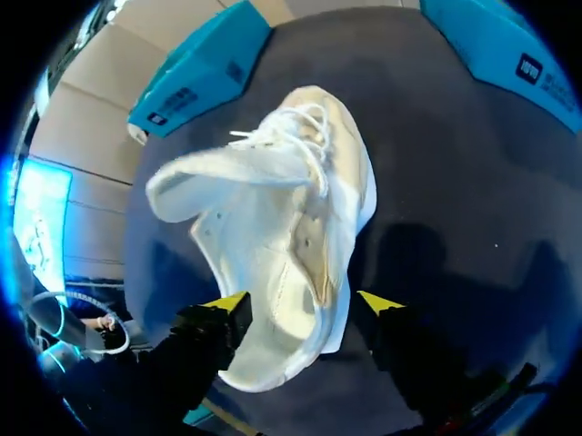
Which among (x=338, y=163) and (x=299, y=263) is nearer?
(x=299, y=263)

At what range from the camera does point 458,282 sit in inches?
5.43

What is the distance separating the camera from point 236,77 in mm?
265

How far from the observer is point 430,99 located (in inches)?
6.46

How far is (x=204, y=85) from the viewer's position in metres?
0.25

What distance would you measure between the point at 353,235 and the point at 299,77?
0.27m

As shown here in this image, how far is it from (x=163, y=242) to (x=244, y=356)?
0.36 metres

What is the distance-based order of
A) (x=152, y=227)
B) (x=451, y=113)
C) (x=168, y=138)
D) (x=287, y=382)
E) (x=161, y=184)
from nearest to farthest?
(x=161, y=184)
(x=451, y=113)
(x=287, y=382)
(x=152, y=227)
(x=168, y=138)

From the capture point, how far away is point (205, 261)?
26.9cm

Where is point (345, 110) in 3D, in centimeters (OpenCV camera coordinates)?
(3.9, -10.8, 15.7)

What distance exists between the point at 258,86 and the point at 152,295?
53.9cm

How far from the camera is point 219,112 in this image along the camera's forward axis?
1.027 ft

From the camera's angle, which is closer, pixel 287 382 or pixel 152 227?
pixel 287 382

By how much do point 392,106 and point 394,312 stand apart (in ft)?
0.74

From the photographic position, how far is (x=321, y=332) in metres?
0.11

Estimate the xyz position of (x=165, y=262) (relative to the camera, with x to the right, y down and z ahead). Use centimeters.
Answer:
(-29.4, 8.2, 32.6)

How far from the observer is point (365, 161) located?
0.504 feet
